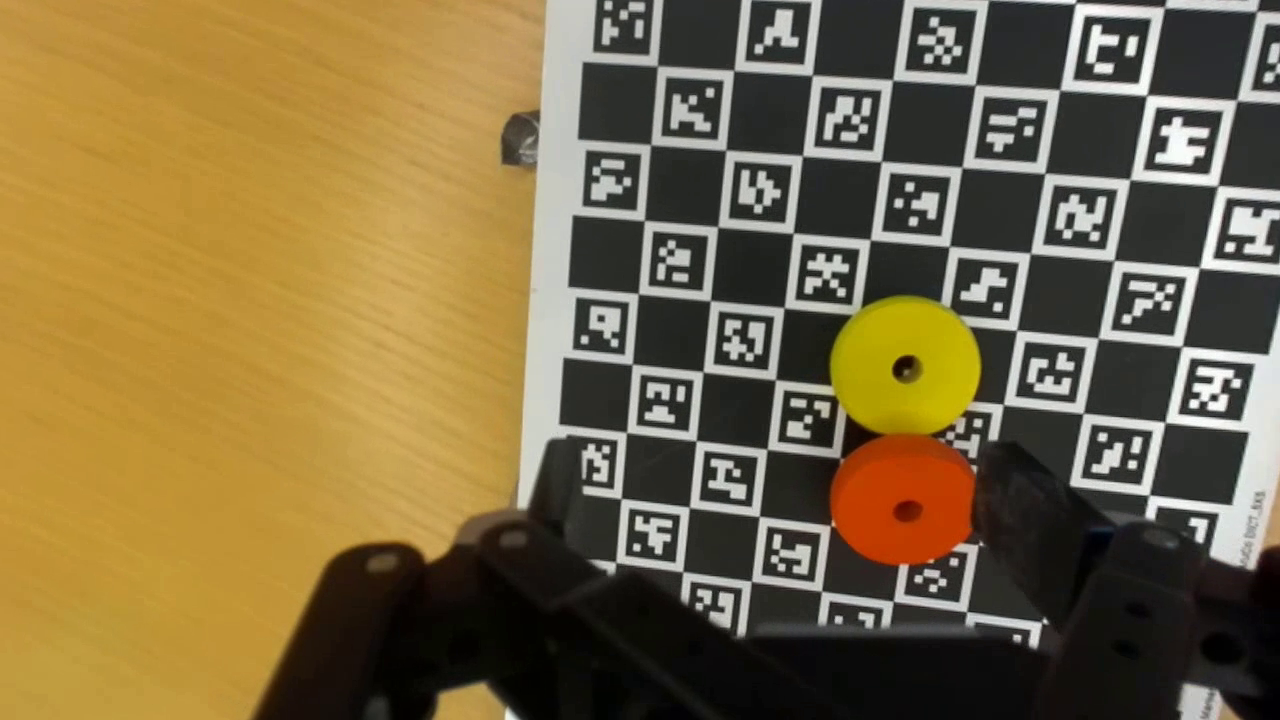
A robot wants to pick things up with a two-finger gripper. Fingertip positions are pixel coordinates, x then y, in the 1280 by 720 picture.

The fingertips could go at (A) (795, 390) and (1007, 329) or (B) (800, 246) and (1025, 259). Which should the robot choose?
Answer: A

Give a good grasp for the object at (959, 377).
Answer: [[783, 415], [1000, 436]]

